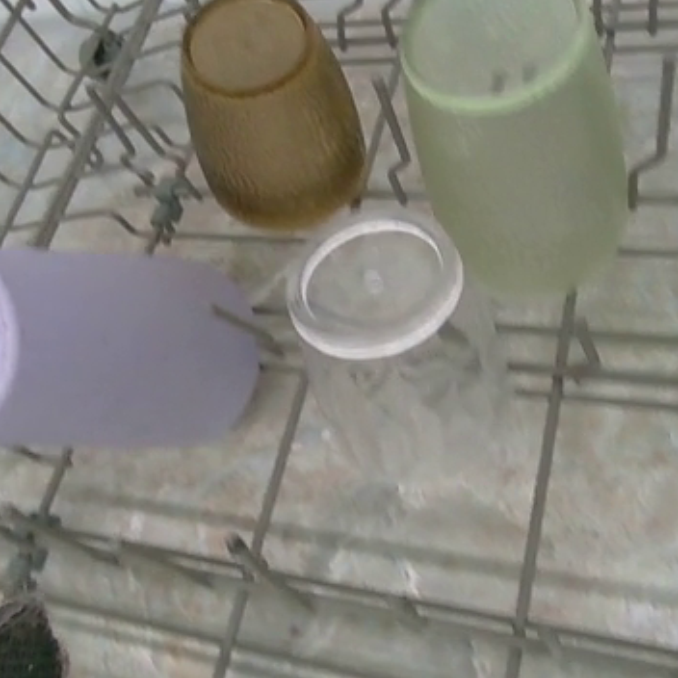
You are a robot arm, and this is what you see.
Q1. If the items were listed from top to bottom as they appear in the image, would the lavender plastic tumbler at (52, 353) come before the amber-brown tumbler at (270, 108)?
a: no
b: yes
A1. a

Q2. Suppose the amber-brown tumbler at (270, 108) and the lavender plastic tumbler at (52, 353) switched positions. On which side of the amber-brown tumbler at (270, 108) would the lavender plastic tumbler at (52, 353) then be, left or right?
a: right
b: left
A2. a

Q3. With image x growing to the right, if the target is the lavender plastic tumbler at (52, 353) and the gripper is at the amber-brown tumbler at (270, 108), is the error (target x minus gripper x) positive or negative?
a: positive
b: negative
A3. b

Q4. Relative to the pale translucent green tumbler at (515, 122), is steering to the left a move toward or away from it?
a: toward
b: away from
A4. b

